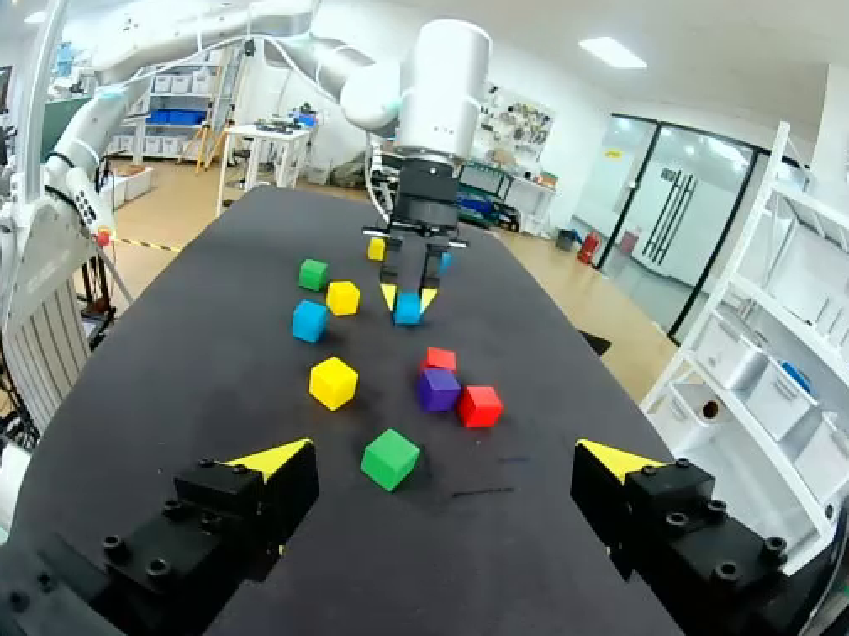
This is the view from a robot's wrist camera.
Q1. Before I do anything, I need to know how wide the purple cube near [437, 384] is. In cm, please. No need to be exact.
A1. 4 cm

Q2. How far does the camera sit from the red cube near [478, 401]? In cm, please. No need to be exact.
A2. 33 cm

